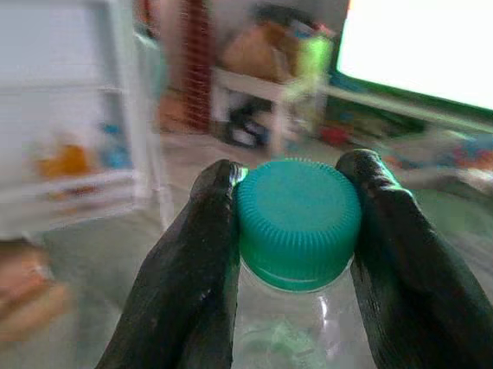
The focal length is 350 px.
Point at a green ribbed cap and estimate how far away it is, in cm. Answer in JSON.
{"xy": [298, 205], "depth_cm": 8.1}
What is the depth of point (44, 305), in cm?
93.2
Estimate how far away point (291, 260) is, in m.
0.074
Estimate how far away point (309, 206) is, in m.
0.080
